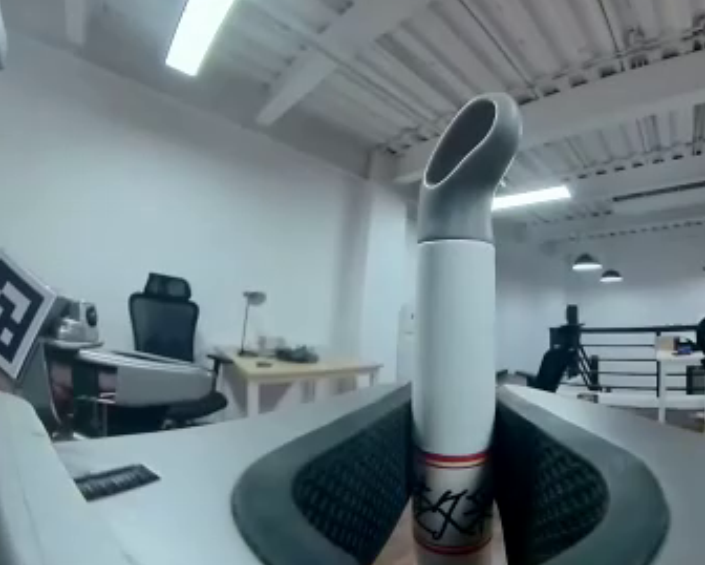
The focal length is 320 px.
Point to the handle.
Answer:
(456, 309)

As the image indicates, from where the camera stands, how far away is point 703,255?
4707mm

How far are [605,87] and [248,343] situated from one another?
221.18 inches

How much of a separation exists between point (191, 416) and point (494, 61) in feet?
15.150

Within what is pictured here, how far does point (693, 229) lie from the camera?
4.884 m

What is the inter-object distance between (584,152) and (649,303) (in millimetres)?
4981

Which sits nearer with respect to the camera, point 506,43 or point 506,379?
point 506,43

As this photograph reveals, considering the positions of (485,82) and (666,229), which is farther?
(666,229)

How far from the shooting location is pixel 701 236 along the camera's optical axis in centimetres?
471.6

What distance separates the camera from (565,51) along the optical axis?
223.5cm

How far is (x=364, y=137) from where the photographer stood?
506.3cm

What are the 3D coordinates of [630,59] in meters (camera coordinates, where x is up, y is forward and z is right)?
(2.353, 1.987, 2.898)

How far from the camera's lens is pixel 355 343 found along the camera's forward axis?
5.241 meters

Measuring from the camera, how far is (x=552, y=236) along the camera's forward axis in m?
7.483

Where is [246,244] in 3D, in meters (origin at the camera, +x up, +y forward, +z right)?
(0.478, 4.447, -1.450)

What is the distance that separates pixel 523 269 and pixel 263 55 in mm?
8201

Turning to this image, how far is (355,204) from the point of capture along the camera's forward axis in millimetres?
5431

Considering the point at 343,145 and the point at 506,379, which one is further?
the point at 506,379
